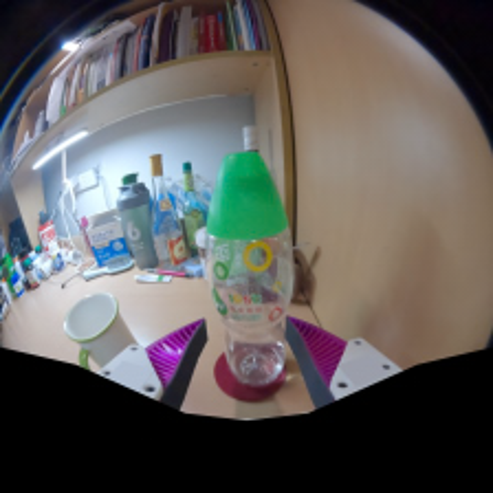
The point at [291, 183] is 19.2 centimeters above the table.
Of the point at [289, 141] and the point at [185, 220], the point at [185, 220] is lower.
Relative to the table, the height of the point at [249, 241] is 19.0 centimeters.
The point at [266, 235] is 19.2 centimeters above the table.
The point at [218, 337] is 0.0 centimeters above the table.
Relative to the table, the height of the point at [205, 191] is 16.8 centimeters.
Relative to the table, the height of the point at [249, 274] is 17.1 centimeters.
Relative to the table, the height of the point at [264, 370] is 4.9 centimeters.
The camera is 23.4 centimeters above the table.
